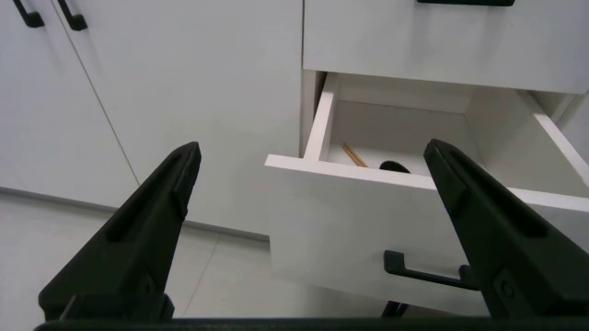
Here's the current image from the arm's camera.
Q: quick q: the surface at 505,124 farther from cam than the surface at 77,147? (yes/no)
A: No.
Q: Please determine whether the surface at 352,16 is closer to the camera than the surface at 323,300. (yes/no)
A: Yes.
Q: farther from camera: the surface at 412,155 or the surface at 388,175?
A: The surface at 412,155 is the farther one.
